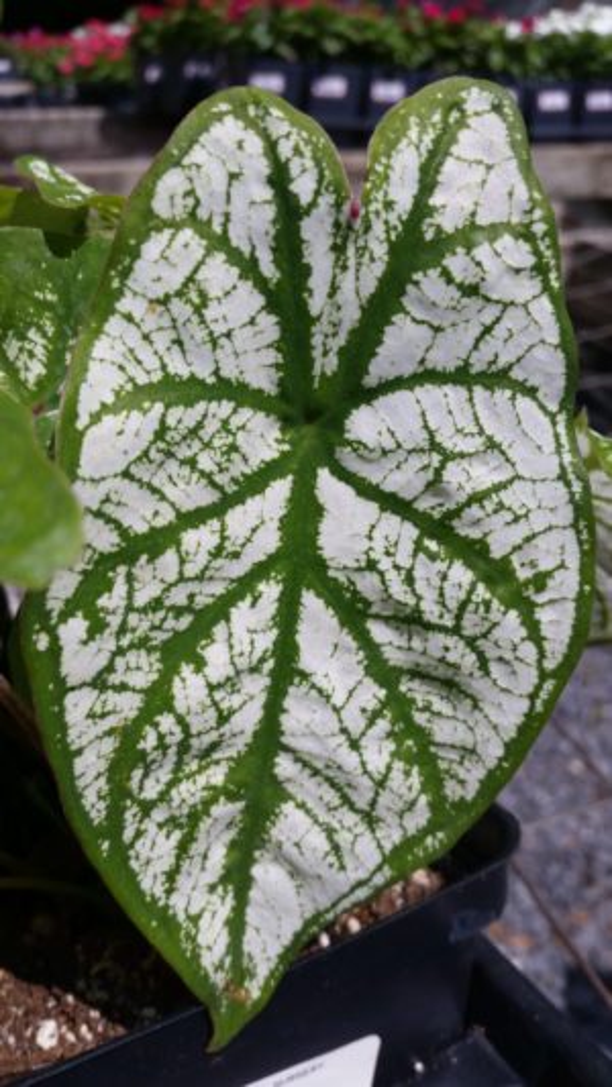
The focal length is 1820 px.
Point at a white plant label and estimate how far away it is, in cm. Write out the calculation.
Pixel: (331, 1067)
Endpoints: (245, 1085), (376, 1057)
Apparent span = sqrt((376 - 245)^2 + (1085 - 1057)^2) = 134 px
Physical span ≈ 3.5 cm
Depth = focal length * physical span / apparent span = 1820 * 3.5 / 134 = 47.5 cm
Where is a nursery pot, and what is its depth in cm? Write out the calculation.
Pixel: (335, 996)
Endpoints: (21, 1081), (502, 906)
Apparent span = sqrt((502 - 21)^2 + (1081 - 906)^2) = 512 px
Physical span ≈ 13.5 cm
Depth = focal length * physical span / apparent span = 1820 * 13.5 / 512 = 48.0 cm
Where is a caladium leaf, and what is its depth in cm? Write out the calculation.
Pixel: (311, 521)
Endpoints: (221, 1043), (392, 113)
Apparent span = sqrt((392 - 221)^2 + (1043 - 113)^2) = 946 px
Physical span ≈ 21.4 cm
Depth = focal length * physical span / apparent span = 1820 * 21.4 / 946 = 41.2 cm
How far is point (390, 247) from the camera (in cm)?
40.6
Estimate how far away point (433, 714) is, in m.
0.42
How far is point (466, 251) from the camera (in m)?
0.40
